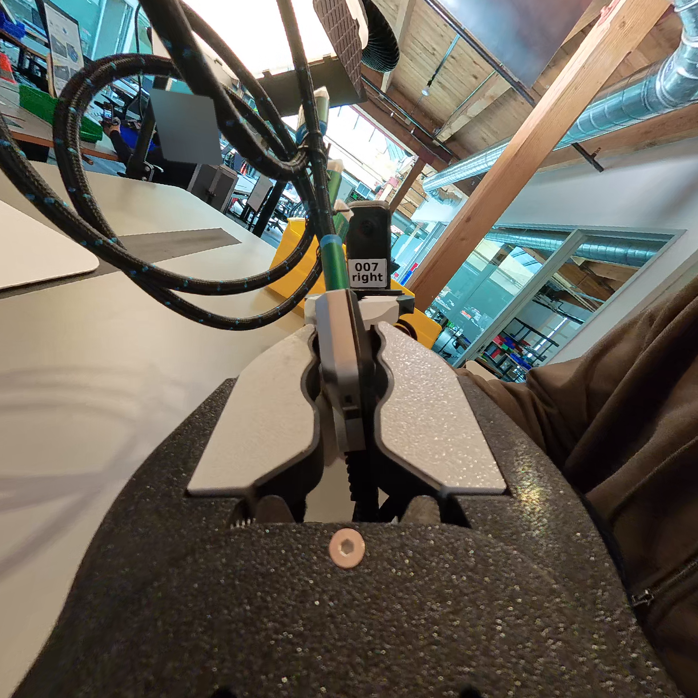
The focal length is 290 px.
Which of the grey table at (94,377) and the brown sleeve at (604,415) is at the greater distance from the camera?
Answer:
the brown sleeve
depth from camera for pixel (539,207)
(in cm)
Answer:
355 cm
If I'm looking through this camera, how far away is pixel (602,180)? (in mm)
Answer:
2841 mm
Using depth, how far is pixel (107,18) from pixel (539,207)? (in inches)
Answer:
234 in
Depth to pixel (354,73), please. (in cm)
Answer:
46 cm
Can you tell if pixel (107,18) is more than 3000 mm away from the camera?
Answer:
yep
